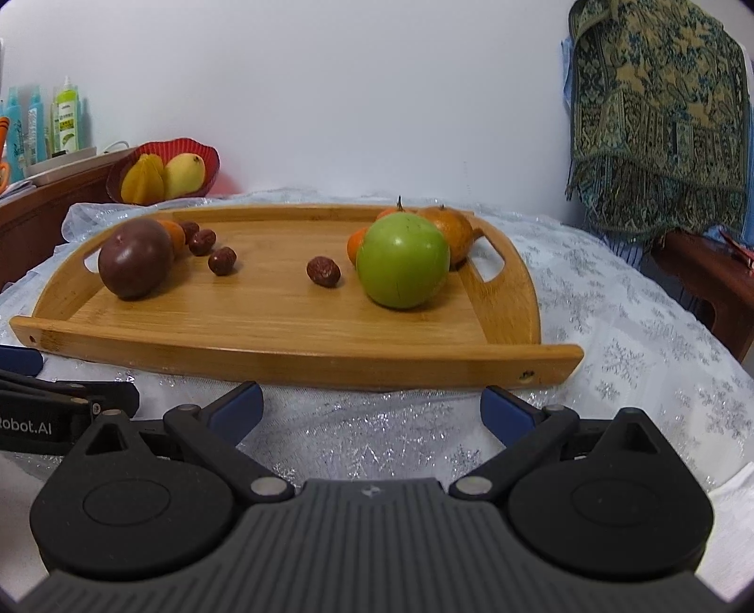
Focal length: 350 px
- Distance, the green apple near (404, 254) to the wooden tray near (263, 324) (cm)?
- distance from the green apple near (404, 254) to the wooden tray near (263, 324) is roughly 9.3 centimeters
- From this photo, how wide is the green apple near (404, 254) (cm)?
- The real width of the green apple near (404, 254) is roughly 5.5 centimeters.
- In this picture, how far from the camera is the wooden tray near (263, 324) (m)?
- From the viewpoint of this photo, the wooden tray near (263, 324) is 0.204 meters away.
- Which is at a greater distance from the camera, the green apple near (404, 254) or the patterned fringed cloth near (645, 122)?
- Between the patterned fringed cloth near (645, 122) and the green apple near (404, 254), the one that lies farther from the camera is the patterned fringed cloth.
